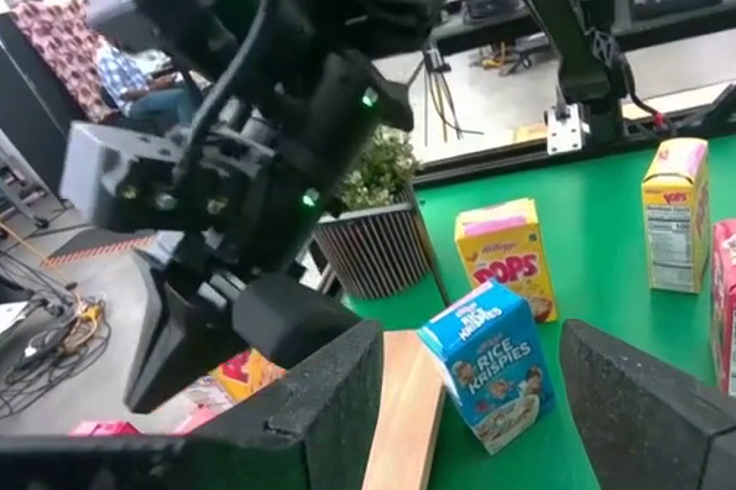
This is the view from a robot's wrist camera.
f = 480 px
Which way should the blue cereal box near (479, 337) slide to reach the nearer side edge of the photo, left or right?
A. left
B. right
B. right
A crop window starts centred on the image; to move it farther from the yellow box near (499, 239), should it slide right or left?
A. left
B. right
A. left
